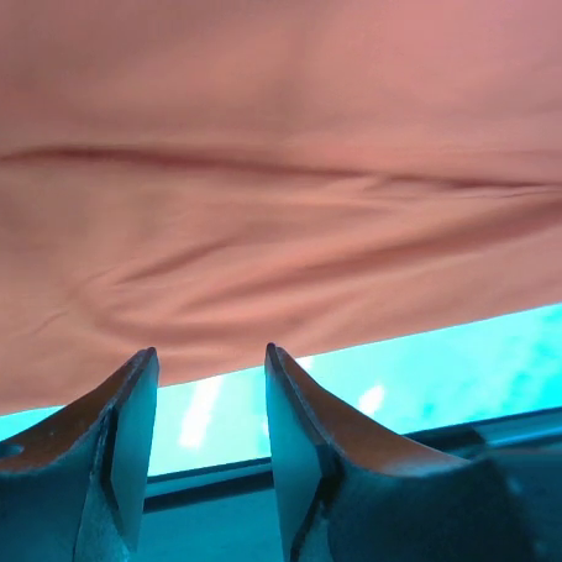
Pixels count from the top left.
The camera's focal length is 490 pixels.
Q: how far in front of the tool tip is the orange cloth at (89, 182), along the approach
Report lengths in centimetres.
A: 5.8
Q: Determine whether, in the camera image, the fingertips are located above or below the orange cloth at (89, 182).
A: below
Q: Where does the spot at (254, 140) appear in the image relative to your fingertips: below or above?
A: above
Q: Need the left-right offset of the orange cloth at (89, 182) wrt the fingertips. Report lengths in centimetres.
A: 4.1 to the left
